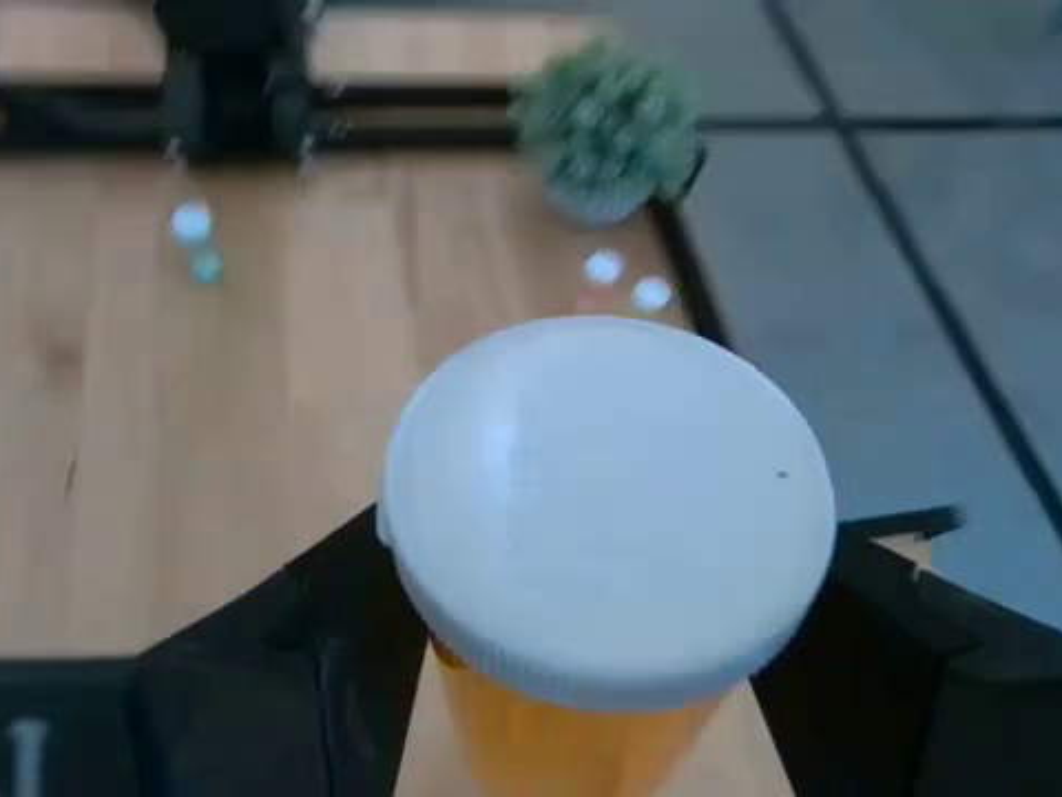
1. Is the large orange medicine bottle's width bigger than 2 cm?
Yes.
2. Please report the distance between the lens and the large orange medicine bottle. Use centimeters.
Its depth is about 7 cm.
